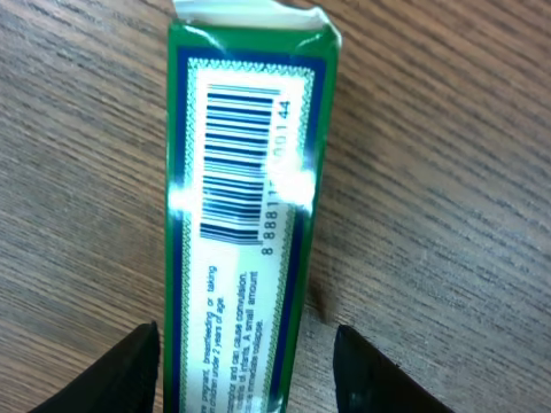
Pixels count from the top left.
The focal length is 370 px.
Taking the pack @ [231, 248] as the reference, the spot at pixel [413, 205] is farther away by 3.1 cm.
The distance from the camera to the spot at pixel [153, 289] is 9.9 cm.
Looking through the camera, the spot at pixel [209, 233] is about 6.3 cm away.
In this image, the depth of the spot at pixel [522, 172] is roughly 9.4 cm.
Measured in 3D, the distance from the spot at pixel [153, 289] to the pack @ [231, 248] is 4.6 cm.
